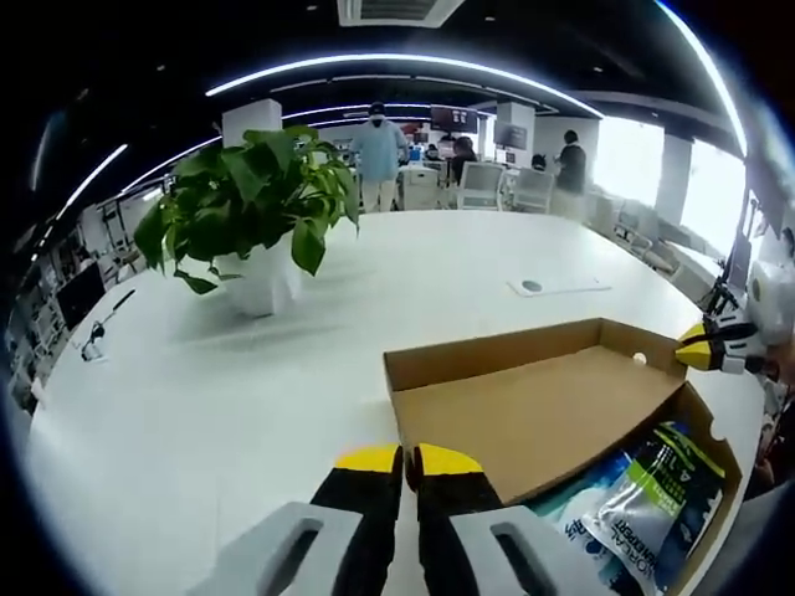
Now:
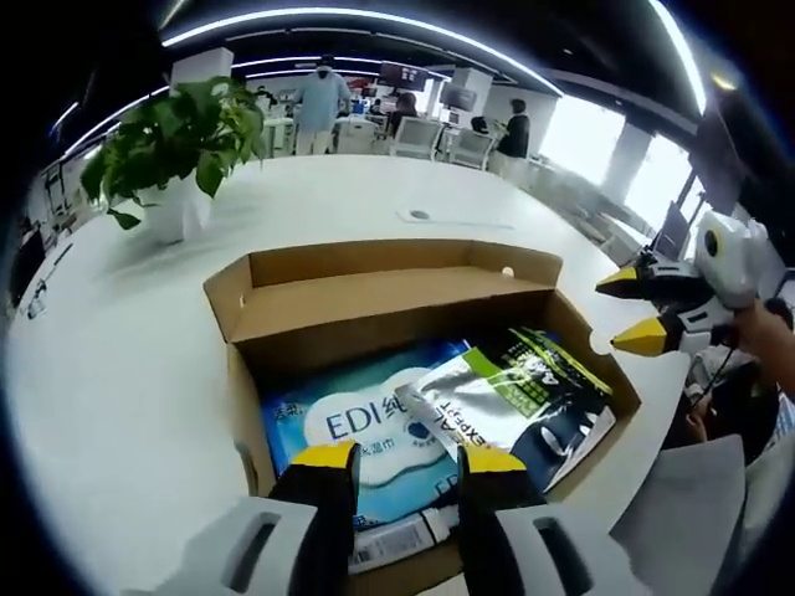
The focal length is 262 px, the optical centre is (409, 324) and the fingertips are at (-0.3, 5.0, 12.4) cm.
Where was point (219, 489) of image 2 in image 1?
out of view
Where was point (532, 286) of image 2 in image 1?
[670, 382]
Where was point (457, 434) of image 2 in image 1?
[625, 545]
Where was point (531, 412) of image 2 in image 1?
[674, 513]
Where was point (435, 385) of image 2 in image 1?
[610, 506]
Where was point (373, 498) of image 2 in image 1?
out of view
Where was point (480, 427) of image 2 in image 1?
[641, 536]
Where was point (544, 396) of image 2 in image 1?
[682, 494]
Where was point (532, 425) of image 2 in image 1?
[674, 523]
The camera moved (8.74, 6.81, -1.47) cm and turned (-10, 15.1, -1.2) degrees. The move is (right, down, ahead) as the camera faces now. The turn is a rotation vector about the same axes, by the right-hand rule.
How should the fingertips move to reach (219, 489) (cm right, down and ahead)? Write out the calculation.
In image 1: out of view, so can't triangulate
Depth ≈ 13.1 cm
Right of the camera ≈ -14.8 cm
Down from the camera ≈ 12.8 cm
Offset = (right, down, depth) - fingertips = (-14.8, 12.8, 13.1) - (-0.3, 5.0, 12.4) = (-14.5, 7.8, 0.7) cm
Between the fingers? no
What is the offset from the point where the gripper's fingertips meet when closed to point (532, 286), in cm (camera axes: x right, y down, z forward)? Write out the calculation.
In image 1: (670, 382)
Lens distortion: too large to triangulate
Depth ≈ 24.8 cm
Right of the camera ≈ 12.6 cm
Down from the camera ≈ -3.9 cm
Offset = (right, down, depth) - fingertips = (12.6, -3.9, 24.8) - (-0.3, 5.0, 12.4) = (12.9, -8.9, 12.4) cm
Between the fingers? no
